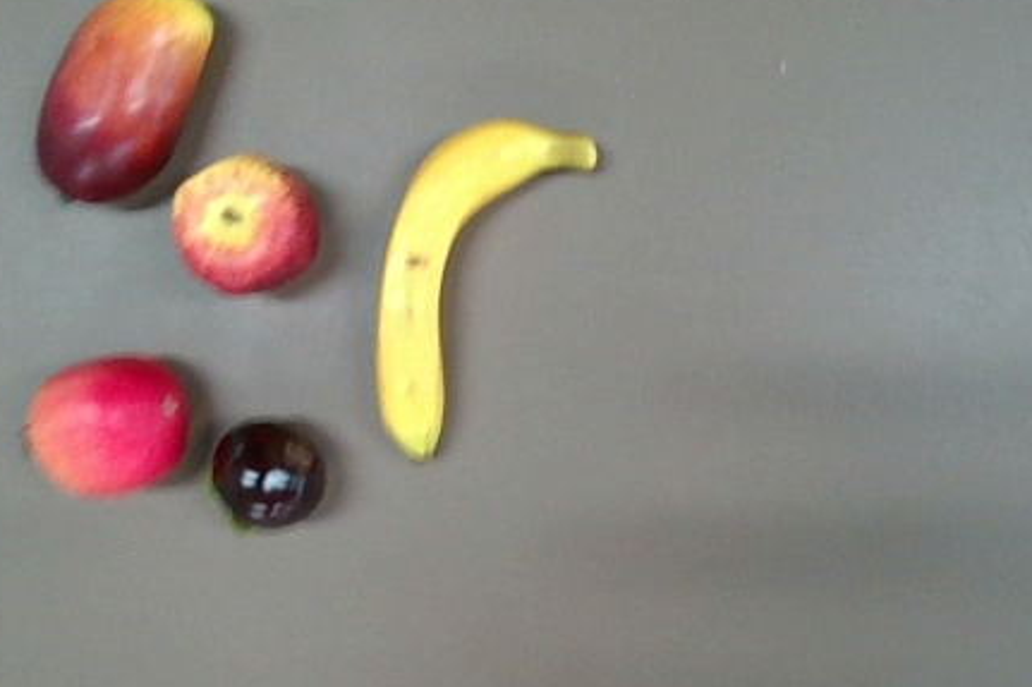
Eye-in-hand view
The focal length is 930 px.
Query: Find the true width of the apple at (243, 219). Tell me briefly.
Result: I'd say 71 mm.
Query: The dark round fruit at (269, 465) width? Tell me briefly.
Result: My estimate is 58 mm.
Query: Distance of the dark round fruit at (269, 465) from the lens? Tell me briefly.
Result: 481 mm or so.
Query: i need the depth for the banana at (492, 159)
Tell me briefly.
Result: About 473 mm from the camera.
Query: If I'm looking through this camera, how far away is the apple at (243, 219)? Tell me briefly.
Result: Around 452 mm.
